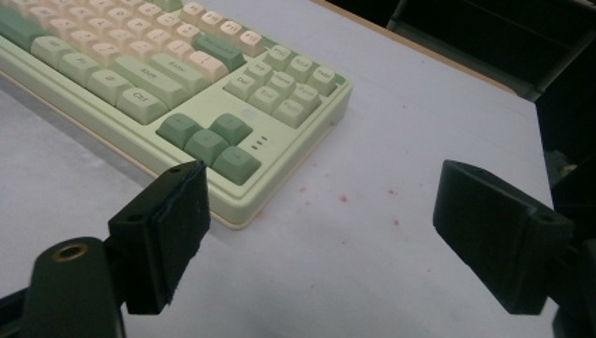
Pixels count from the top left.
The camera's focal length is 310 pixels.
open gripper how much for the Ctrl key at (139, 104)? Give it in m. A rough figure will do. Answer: 0.02 meters
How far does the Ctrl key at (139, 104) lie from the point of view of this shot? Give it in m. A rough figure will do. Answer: 0.17 meters
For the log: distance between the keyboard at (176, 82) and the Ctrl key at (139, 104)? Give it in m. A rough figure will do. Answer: 0.03 meters
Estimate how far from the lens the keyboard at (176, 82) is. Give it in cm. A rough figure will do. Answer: 19 centimeters
